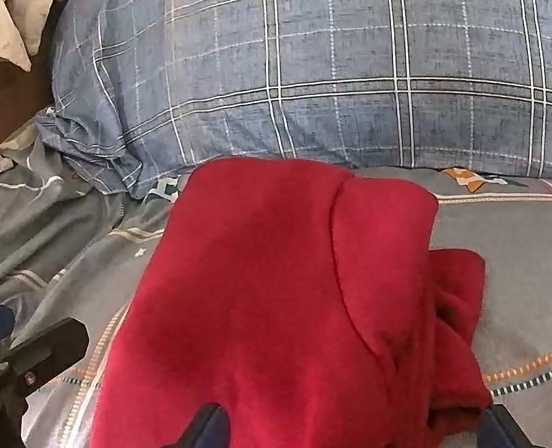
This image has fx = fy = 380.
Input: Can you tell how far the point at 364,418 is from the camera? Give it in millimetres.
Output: Looks like 119 millimetres.
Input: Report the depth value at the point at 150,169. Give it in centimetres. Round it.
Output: Estimated at 57 centimetres.
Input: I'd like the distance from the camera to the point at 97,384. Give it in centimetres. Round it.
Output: 26 centimetres.
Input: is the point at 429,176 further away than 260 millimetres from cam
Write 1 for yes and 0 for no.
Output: 1
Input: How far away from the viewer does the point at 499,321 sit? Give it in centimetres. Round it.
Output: The camera is 20 centimetres from the point at 499,321.
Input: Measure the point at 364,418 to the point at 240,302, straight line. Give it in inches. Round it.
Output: Roughly 3 inches.
